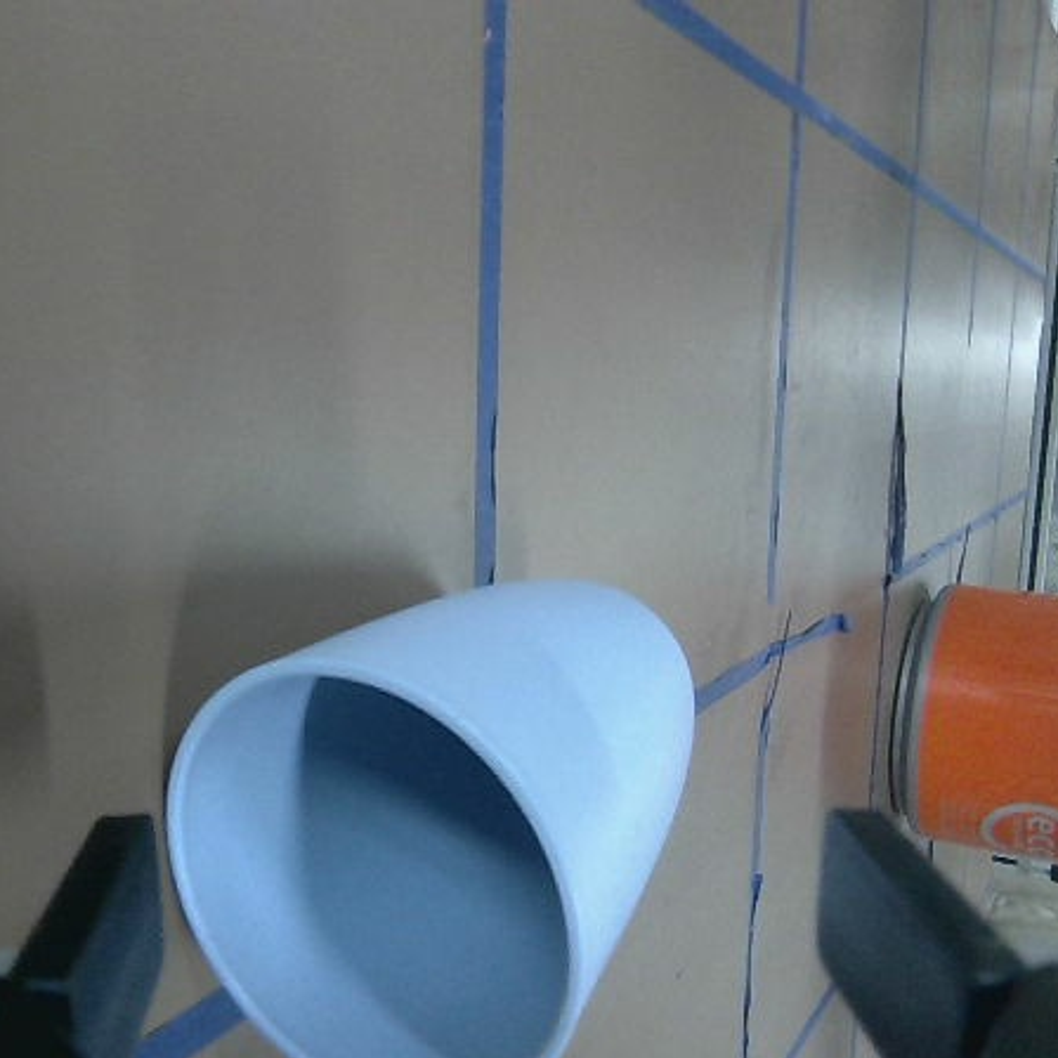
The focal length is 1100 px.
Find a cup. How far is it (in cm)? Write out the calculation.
Location: (423, 896)
Edge pixels: (293, 1056), (528, 585)
Apparent size = √((528 − 293)² + (1056 − 585)²) = 526 px
Real size ≈ 10.1 cm
Depth = focal length × real size ÷ apparent size = 1100 × 10.1 ÷ 526 = 21.1 cm
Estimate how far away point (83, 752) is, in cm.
18.9
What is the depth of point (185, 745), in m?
0.20
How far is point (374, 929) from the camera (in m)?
0.22
